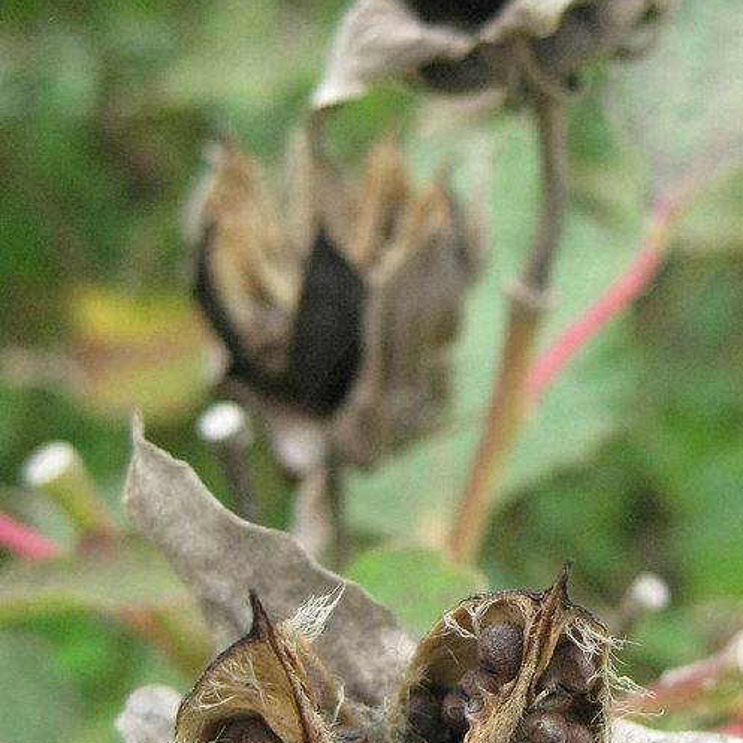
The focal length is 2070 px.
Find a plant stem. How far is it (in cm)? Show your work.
Location: (518, 338)
Edges: (467, 559), (564, 105)
Span in pixels = sqrt((564 - 467)**2 + (559 - 105)**2) = 464 px
Real span ~ 4.0 cm
Distance from the camera = focal length * real span / span in pixels = 2070 * 4.0 / 464 = 17.8 cm
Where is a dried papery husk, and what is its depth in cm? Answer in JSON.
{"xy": [295, 724], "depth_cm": 11.9}
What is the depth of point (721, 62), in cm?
19.7
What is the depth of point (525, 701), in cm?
12.0
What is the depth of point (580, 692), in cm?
12.1
